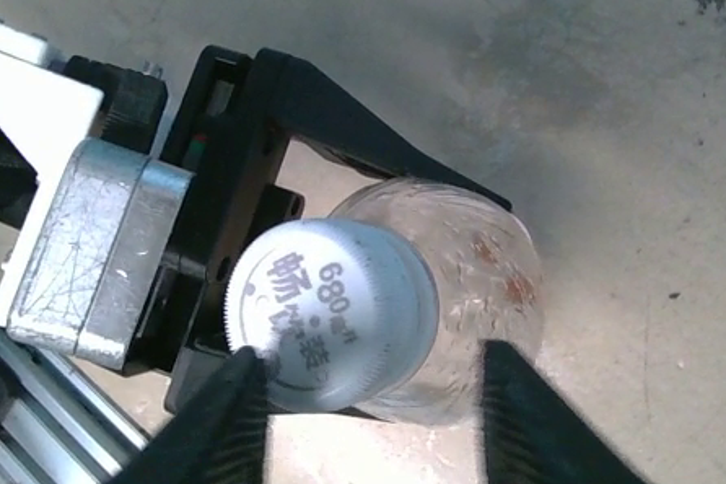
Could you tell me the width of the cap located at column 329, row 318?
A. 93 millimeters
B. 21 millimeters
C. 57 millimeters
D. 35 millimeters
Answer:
D
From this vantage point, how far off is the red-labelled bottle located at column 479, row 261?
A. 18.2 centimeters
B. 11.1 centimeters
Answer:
A
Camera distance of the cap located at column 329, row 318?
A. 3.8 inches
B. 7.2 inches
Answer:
A
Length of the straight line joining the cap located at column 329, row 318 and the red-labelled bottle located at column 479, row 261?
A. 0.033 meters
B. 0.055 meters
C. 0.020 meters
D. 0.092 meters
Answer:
D
